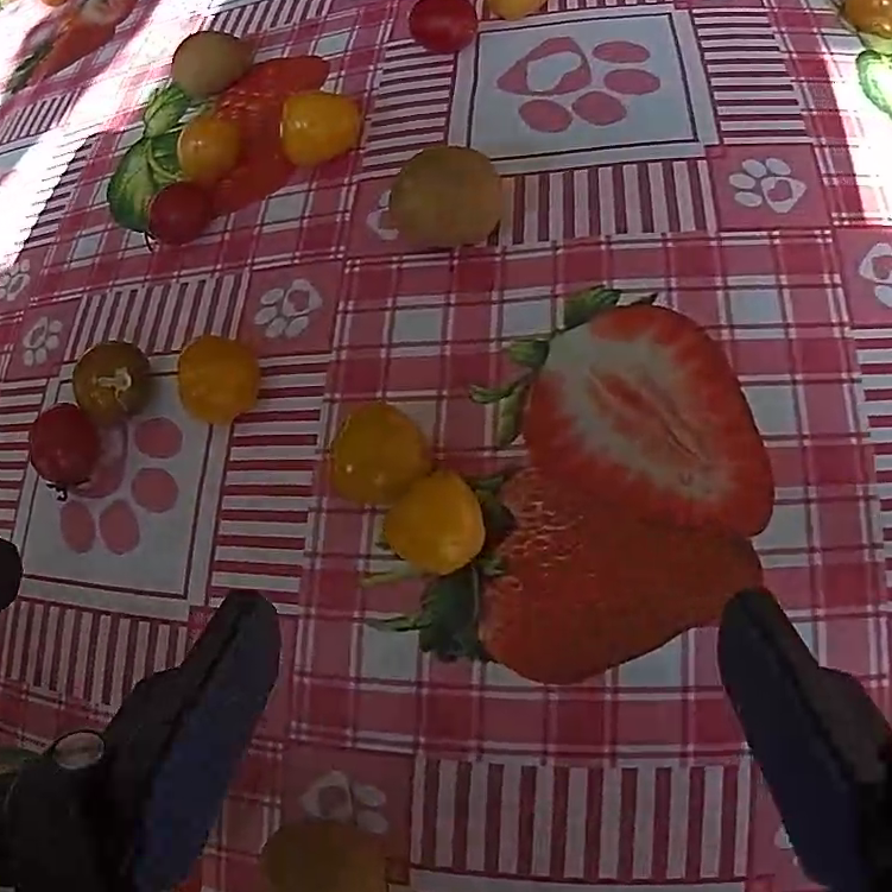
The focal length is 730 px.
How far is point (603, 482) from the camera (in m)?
0.15
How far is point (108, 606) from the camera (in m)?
0.17
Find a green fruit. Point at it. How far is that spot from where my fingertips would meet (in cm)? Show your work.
Where the fingertips would meet: pixel (501, 614), depth ~ 12.9 cm
Green fruit: pixel (440, 197), depth ~ 16.7 cm
Forward = object depth - fingertip depth = 16.7 - 12.9 = 3.8 cm
Right of the fingertips ~ -1.4 cm
Down from the fingertips ~ -8.7 cm
Distance = sqrt(forward**2 + right**2 + down**2) = sqrt(3.8**2 + (-1.4)**2 + (-8.7)**2) = 9.6 cm
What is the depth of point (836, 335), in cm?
15.4
